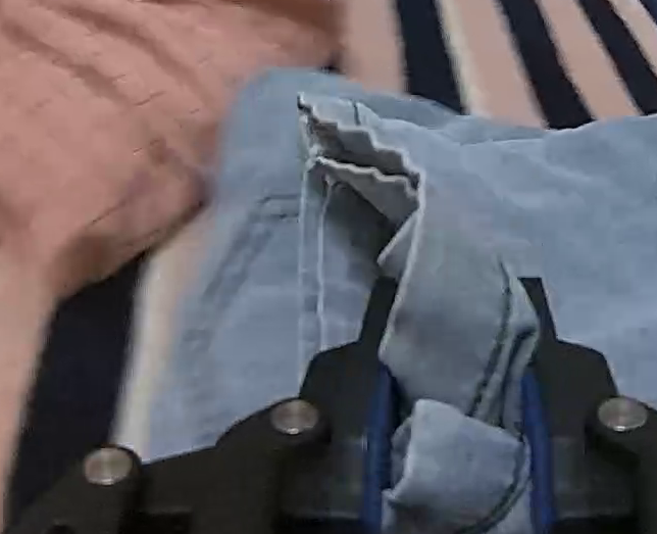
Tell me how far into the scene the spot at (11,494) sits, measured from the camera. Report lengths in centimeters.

about 16.1 cm

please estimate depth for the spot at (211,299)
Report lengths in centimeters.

about 17.2 cm

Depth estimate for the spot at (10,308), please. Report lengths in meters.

about 0.202 m

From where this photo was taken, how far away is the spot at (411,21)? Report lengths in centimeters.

about 36.2 cm

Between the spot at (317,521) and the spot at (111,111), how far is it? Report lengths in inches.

about 7.7 in

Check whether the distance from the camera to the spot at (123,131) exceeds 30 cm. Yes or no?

no

